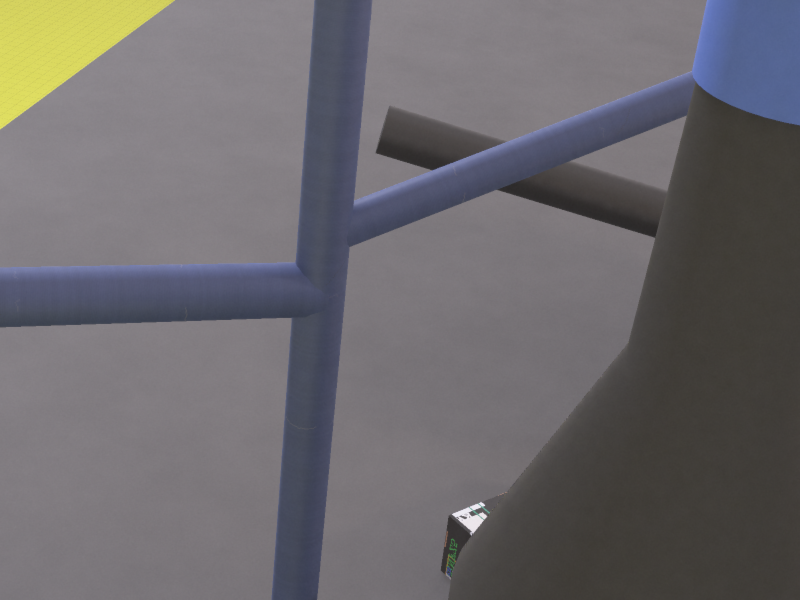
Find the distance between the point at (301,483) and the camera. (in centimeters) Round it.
32 cm
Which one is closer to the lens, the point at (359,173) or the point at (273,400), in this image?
the point at (273,400)
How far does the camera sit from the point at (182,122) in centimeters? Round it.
89 cm
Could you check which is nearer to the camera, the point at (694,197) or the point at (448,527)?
the point at (694,197)
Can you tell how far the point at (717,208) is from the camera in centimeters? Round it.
19 cm
